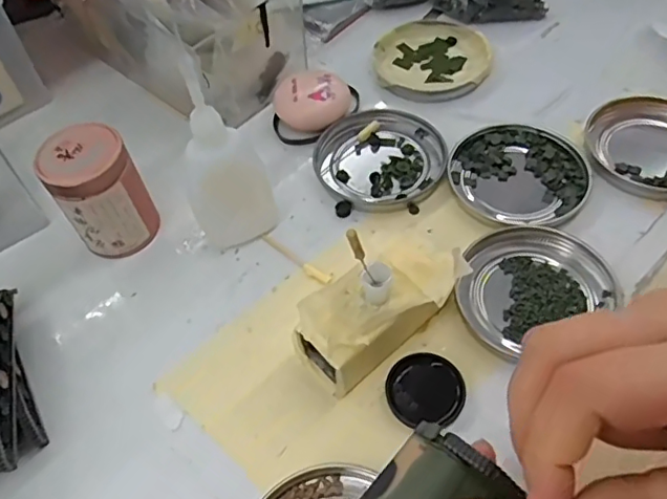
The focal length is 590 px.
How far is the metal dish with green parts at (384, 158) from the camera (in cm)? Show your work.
Opposite edges: (312, 157), (448, 157)
True size ~ 8.4 cm
Size in pixels = 448 - 312 = 136 px
Depth = focal length * true size / size in pixels = 590 * 8.4 / 136 = 36.4 cm
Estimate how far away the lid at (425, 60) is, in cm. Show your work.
Opposite edges: (372, 60), (492, 60)
True size ~ 8.4 cm
Size in pixels = 492 - 372 = 120 px
Depth = focal length * true size / size in pixels = 590 * 8.4 / 120 = 41.3 cm
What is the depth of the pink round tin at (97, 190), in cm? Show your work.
Opposite edges: (66, 127), (130, 255)
True size ~ 7.9 cm
Size in pixels = sqrt((130 - 66)**2 + (255 - 127)**2) = 143 px
Depth = focal length * true size / size in pixels = 590 * 7.9 / 143 = 32.6 cm
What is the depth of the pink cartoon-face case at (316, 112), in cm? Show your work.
Opposite edges: (273, 104), (360, 104)
True size ~ 5.7 cm
Size in pixels = 360 - 273 = 87 px
Depth = focal length * true size / size in pixels = 590 * 5.7 / 87 = 38.7 cm
